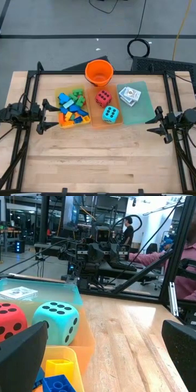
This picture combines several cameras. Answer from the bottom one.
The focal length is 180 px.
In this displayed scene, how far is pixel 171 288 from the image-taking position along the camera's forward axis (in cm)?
75.8

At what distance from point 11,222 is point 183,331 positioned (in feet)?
16.914

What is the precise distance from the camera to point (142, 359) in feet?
1.310

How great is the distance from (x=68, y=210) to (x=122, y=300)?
694 millimetres

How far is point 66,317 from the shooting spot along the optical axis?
0.358 metres

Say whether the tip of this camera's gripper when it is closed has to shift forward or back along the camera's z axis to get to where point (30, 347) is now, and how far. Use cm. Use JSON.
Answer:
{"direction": "back", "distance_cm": 2.9}

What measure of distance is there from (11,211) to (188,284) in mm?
4736

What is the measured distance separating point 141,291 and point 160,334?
0.427m

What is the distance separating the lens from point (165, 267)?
0.825 meters

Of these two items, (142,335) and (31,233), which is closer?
(142,335)

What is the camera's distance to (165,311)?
0.721m

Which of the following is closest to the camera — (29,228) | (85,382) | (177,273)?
(85,382)

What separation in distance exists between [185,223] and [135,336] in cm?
50.5

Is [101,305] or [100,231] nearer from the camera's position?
[100,231]

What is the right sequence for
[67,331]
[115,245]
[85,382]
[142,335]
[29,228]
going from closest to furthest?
[85,382], [67,331], [142,335], [115,245], [29,228]

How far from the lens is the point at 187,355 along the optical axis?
8.6 cm

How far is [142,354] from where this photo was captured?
0.417 metres

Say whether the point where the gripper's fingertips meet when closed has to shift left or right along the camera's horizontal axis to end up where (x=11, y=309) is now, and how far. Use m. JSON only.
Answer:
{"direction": "left", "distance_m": 0.178}

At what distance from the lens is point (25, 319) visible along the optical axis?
0.348 m

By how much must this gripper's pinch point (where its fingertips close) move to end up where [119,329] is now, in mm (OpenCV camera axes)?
(58, 82, 402)

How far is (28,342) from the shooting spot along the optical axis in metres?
0.078

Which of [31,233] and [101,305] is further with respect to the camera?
[31,233]

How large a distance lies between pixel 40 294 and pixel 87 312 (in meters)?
0.175

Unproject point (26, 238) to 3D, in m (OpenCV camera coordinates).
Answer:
(-1.902, -1.477, 4.615)

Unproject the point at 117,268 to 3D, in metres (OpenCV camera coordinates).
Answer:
(0.123, -0.159, 1.124)

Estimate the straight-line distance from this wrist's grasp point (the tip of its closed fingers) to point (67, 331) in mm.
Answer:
272

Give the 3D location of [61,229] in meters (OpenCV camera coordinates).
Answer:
(-0.218, -0.387, 1.051)
